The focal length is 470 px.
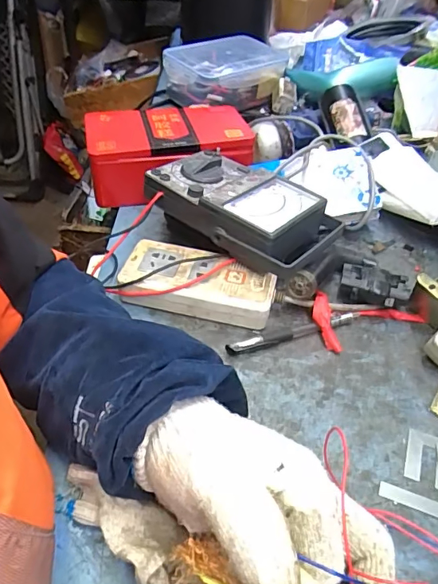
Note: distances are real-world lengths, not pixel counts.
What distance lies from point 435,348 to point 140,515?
27.8cm

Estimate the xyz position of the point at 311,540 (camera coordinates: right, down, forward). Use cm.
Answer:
(4.3, 11.4, 21.4)

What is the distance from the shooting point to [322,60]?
85.5cm

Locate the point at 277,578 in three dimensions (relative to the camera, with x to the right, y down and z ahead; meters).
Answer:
(0.024, 0.117, 0.191)

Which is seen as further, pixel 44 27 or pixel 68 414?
pixel 44 27

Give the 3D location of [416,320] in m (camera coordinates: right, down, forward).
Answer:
(0.197, 0.028, 0.465)

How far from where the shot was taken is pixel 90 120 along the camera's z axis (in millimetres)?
610

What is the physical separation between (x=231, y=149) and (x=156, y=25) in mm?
1049

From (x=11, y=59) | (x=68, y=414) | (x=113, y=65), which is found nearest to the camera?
(x=68, y=414)

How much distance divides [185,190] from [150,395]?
269 millimetres

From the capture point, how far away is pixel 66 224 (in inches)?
27.71

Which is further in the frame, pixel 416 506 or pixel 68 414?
pixel 416 506

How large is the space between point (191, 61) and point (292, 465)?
0.719 m

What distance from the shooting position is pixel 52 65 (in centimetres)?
188.9

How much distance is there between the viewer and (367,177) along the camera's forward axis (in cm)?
55.6

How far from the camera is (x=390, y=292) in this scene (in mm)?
447

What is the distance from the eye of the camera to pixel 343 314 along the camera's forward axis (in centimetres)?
45.8

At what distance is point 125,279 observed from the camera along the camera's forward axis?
446mm

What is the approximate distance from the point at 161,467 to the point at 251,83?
0.732 meters

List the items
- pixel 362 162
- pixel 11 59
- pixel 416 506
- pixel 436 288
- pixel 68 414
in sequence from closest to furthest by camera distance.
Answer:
1. pixel 68 414
2. pixel 416 506
3. pixel 436 288
4. pixel 362 162
5. pixel 11 59

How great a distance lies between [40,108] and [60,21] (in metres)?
0.342

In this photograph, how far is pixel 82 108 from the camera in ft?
4.391

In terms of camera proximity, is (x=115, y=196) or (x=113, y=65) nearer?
(x=115, y=196)
